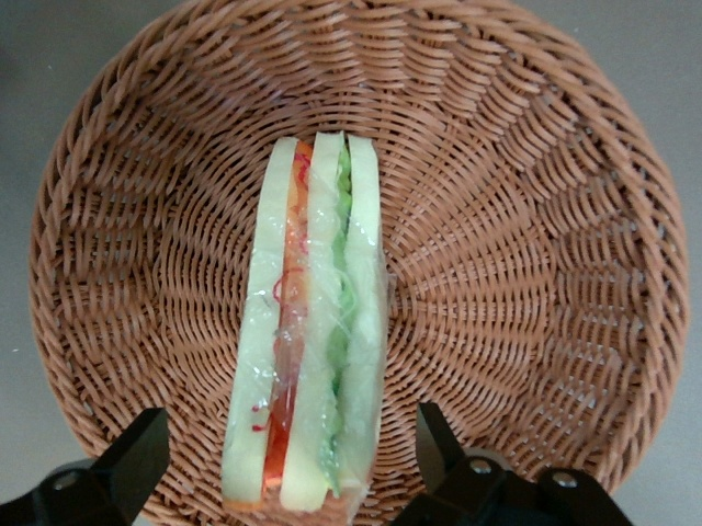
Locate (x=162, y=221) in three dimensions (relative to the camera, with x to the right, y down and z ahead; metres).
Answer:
(-0.104, -0.025, 0.231)

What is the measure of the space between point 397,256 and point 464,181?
51mm

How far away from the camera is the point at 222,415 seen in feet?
0.827

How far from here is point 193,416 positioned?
248mm

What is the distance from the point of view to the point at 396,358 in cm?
23.4

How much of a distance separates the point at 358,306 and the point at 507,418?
0.133 metres

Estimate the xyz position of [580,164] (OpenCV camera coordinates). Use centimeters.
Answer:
(9.6, -4.4, 18.0)

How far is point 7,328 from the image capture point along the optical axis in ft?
0.883

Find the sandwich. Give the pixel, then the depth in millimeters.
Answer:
(313, 328), 148 millimeters

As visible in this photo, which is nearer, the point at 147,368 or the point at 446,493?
the point at 446,493

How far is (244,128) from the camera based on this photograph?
0.218m

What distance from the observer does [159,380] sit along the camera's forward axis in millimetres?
243

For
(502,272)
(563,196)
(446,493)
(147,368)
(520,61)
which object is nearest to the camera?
(446,493)

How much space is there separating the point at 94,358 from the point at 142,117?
0.125m

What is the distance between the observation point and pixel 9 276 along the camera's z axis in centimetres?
26.2

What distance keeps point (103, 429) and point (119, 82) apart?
17.0cm

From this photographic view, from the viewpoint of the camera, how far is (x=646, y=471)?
250mm

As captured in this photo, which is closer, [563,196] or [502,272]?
[563,196]

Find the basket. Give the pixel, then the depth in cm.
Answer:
[527, 219], 21.3 cm
